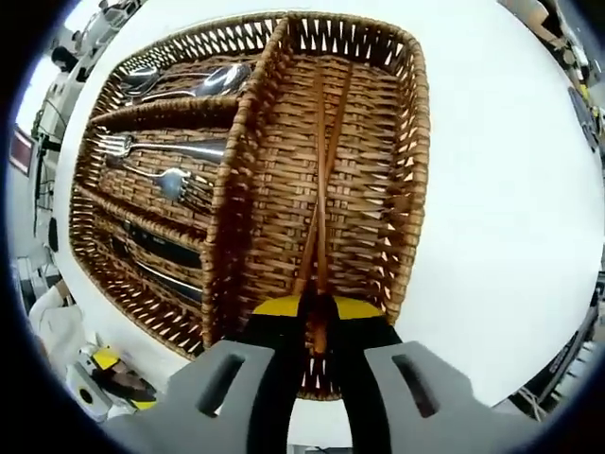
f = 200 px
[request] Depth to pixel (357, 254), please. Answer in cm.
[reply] It's 12.3 centimetres away.
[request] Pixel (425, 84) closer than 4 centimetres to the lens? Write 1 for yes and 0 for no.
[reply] 0
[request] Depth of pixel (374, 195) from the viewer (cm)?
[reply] 12.3 centimetres, roughly.
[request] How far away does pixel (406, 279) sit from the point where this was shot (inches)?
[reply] Maybe 3.1 inches.
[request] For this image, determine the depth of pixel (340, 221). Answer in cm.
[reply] 12.4 centimetres from the camera.
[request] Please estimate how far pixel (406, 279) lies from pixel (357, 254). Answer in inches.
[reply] About 1.8 inches apart.
